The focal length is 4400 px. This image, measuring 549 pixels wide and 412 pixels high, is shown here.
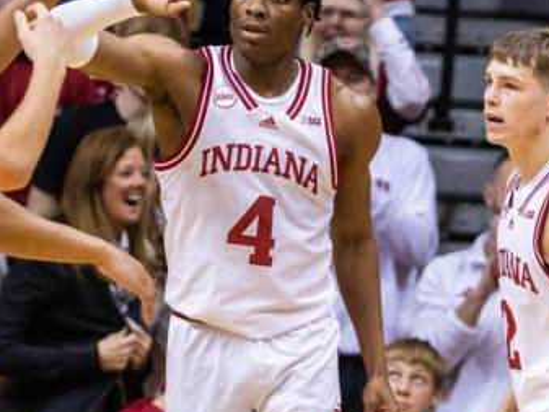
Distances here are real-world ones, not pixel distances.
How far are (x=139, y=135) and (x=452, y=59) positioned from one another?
390cm

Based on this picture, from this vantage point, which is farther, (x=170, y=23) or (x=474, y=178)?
(x=474, y=178)

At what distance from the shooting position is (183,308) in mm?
14753

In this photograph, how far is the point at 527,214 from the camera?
13586 millimetres

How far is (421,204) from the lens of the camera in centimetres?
2116

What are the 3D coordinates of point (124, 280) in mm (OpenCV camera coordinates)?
(-436, 218, 12806)

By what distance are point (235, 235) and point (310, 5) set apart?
0.86m

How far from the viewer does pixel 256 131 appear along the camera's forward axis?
14651 millimetres

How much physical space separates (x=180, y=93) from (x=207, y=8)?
894 centimetres

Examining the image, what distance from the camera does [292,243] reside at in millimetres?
14714

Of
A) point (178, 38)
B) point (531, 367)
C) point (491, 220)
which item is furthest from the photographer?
point (491, 220)

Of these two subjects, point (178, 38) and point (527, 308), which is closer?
point (527, 308)

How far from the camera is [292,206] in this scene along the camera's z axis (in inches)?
581

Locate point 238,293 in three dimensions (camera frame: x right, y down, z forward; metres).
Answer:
(-0.12, 0.29, 14.61)

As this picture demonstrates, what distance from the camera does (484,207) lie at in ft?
77.9

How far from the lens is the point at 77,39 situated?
1383 cm

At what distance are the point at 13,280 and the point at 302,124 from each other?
4.78 metres

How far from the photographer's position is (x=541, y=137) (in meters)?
13.8

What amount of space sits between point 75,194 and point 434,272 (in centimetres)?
225

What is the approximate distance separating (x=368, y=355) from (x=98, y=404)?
413 centimetres

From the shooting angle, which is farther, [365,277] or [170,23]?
[170,23]

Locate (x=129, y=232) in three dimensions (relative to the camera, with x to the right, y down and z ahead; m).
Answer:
(-0.65, 0.12, 19.62)

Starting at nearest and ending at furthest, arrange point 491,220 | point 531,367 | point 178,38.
point 531,367 → point 178,38 → point 491,220
